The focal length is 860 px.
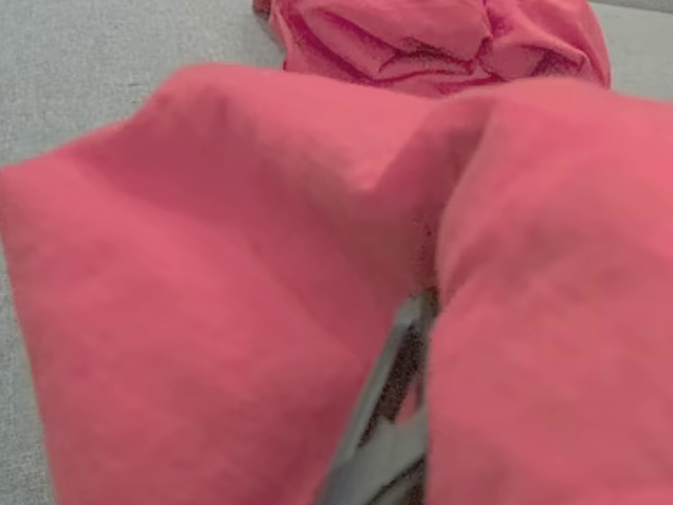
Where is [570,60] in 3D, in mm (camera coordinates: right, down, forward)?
(113, -92, 407)

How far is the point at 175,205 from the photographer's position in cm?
12.8

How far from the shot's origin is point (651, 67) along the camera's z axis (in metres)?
0.55

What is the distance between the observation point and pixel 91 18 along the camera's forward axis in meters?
0.47

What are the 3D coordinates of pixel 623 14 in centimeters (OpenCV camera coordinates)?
(21.8, -18.0, 63.2)

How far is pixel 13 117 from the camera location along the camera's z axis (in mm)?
399

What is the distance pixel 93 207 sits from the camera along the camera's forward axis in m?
0.13

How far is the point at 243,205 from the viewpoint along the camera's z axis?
122mm

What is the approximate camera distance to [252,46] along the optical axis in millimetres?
461

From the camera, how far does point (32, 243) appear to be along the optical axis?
0.419ft

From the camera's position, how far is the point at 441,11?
0.39m
